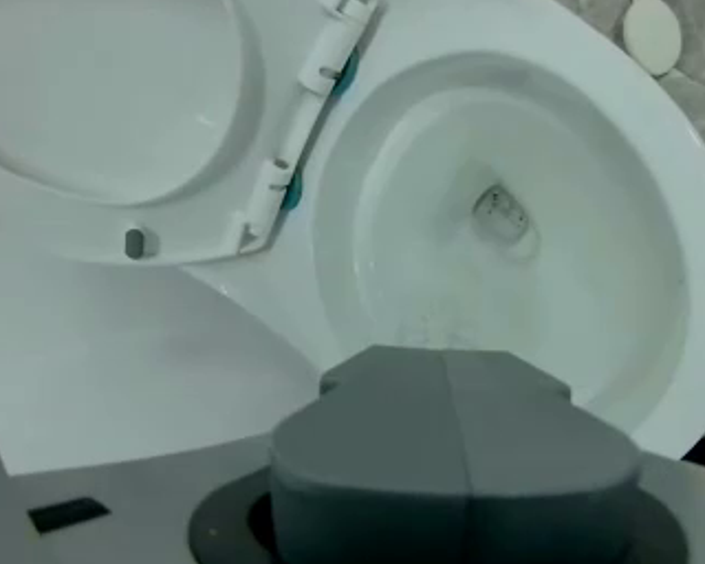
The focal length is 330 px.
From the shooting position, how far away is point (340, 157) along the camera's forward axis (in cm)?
34.1

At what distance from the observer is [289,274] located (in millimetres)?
403

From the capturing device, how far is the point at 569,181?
0.258 meters

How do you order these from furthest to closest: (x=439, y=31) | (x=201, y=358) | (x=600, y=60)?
1. (x=201, y=358)
2. (x=439, y=31)
3. (x=600, y=60)

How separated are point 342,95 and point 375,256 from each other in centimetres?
19.4

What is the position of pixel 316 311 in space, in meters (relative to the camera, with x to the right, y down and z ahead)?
(-0.040, 0.033, 0.377)

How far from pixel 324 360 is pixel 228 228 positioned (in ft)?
0.593

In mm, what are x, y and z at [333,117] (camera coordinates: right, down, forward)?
(-24, -163, 316)

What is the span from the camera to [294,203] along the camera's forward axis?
14.74 inches

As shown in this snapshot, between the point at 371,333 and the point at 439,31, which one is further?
the point at 371,333

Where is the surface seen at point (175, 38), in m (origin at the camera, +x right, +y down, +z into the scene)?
(-0.163, -0.198, 0.240)

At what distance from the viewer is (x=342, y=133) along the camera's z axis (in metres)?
0.319

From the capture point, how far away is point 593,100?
0.143 metres

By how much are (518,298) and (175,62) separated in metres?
0.429

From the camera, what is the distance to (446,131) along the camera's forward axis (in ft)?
1.055

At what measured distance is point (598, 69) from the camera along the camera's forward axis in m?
0.137

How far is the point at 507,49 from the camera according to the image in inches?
6.98

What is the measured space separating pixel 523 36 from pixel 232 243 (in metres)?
0.350

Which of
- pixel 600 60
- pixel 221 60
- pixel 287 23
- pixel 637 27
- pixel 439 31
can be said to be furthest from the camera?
pixel 637 27

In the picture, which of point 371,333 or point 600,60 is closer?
point 600,60

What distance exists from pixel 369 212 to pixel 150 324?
30.68 inches

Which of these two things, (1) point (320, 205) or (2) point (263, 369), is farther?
(2) point (263, 369)

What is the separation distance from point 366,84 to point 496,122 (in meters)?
0.133
